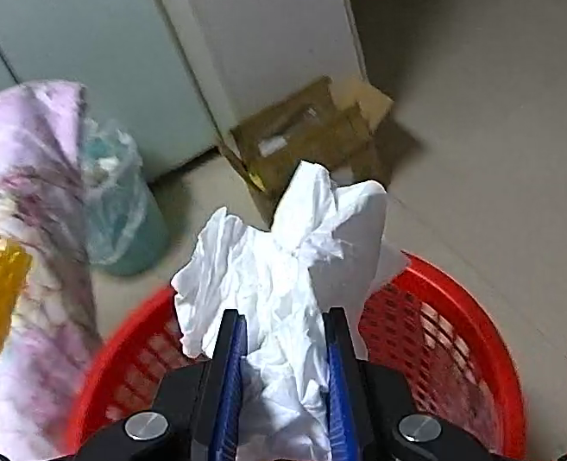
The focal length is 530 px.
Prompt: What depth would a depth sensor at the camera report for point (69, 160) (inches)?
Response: 18.8 inches

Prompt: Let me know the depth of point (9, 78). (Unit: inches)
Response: 41.5 inches

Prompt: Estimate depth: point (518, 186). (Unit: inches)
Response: 43.6 inches

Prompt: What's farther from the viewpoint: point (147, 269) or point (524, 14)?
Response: point (524, 14)

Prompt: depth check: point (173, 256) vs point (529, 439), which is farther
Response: point (173, 256)

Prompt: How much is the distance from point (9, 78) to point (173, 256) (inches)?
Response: 22.6 inches

